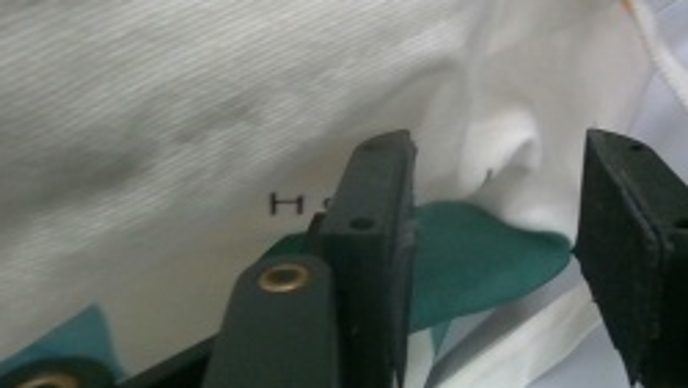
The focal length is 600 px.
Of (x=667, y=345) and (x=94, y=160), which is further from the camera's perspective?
(x=94, y=160)

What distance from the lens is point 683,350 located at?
0.07 metres

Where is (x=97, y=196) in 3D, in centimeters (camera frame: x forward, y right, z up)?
(10.5, -3.9, 0.0)

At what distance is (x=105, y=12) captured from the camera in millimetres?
89

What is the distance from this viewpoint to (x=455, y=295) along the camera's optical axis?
171mm

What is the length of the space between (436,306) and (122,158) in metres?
0.10

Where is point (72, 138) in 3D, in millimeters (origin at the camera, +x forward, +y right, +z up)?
(96, -40, 9)

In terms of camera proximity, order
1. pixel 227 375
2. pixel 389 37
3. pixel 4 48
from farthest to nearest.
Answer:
pixel 389 37 → pixel 4 48 → pixel 227 375

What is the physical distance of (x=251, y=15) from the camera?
3.80 inches

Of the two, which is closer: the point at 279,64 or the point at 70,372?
the point at 70,372

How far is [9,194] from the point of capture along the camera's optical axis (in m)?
0.10

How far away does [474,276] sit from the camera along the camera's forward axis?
17.3 cm

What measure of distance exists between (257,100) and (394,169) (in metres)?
0.03

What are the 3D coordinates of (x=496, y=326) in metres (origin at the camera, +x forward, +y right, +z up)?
(0.227, 0.059, -0.050)

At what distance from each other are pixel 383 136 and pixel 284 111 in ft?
0.06

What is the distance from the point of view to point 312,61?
0.338 feet

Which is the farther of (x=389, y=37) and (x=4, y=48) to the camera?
(x=389, y=37)

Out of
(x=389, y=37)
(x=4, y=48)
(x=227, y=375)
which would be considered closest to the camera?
(x=227, y=375)

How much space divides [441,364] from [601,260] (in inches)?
5.44

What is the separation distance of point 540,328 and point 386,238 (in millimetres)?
166

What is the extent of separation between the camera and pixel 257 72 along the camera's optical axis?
0.330 ft

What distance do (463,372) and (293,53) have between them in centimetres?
15.0

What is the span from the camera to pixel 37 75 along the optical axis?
0.291ft
